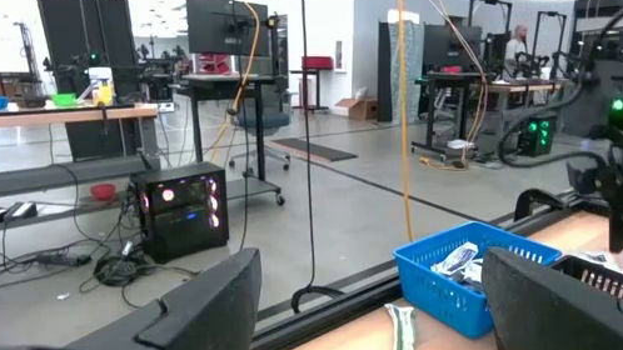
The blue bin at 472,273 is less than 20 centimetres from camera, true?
No.
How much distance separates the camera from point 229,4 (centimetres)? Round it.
Approximately 242 centimetres.
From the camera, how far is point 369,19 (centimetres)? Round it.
Approximately 555 centimetres.
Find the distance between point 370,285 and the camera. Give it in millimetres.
Approximately 422 millimetres.
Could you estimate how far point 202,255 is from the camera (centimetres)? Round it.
Approximately 229 centimetres.
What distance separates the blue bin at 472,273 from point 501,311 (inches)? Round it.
Approximately 14 inches.
